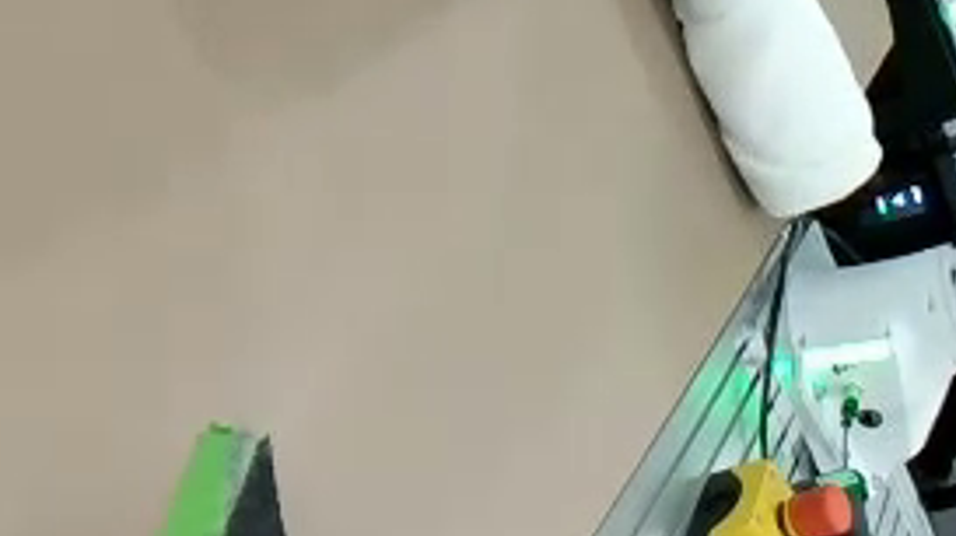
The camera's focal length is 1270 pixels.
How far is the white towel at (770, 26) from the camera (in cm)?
73.2
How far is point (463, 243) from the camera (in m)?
0.491
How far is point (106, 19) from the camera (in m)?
0.366
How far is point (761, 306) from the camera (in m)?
1.062
